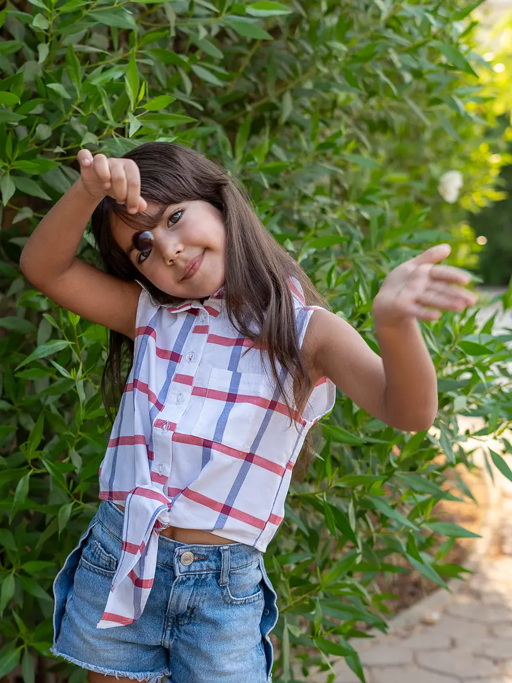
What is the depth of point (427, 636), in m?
3.584
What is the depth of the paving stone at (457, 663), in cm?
336.5
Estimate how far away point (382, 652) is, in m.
3.439
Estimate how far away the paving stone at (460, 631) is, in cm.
368.6
